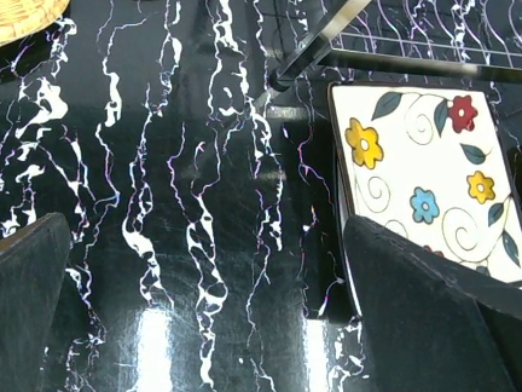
Input: For a person standing where the camera is and facing the same way, which hand, right or left, is farther from the flower-patterned plate located at (421, 153)?
Output: left
Input: To approach the flower-patterned plate located at (421, 153), should a gripper at the image's centre head left or right in the picture?
Output: right
